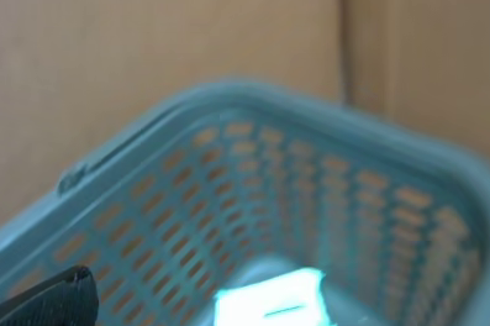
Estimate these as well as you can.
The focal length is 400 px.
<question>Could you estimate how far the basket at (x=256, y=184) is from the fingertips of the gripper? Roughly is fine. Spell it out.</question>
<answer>thirteen inches</answer>
